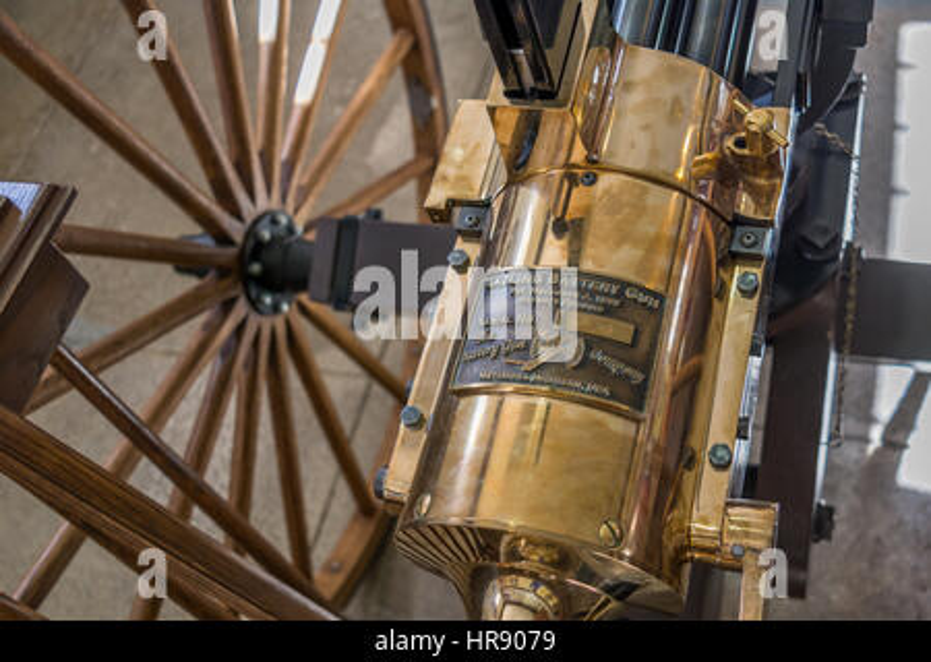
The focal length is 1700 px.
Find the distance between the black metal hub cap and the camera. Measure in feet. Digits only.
7.7
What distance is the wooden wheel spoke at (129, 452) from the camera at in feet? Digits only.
6.8
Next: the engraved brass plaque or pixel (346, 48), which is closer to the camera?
engraved brass plaque
